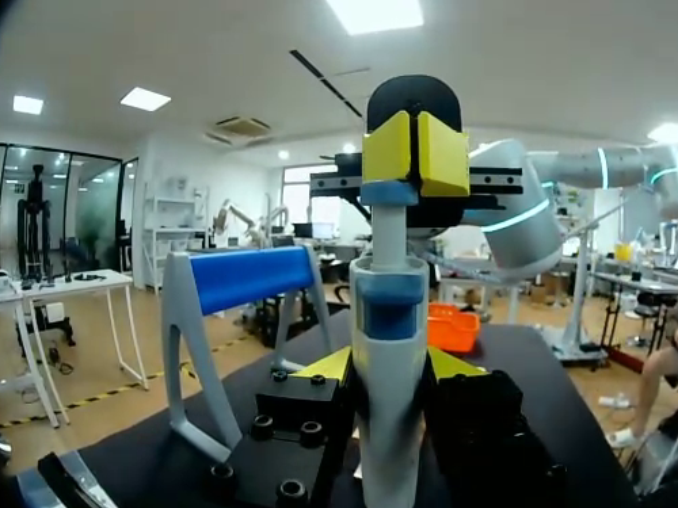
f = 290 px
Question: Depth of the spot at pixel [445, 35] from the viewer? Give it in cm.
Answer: 170 centimetres.

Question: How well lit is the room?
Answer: It is brightly lit, with glowing ceiling panels.

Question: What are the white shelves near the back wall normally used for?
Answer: Storing things

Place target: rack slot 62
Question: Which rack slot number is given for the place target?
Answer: Slot 62

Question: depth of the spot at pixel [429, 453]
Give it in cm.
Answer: 32 centimetres.

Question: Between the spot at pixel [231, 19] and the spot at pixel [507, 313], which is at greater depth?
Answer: The spot at pixel [507, 313].

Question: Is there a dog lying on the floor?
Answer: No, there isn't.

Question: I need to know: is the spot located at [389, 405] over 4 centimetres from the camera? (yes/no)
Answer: Yes.

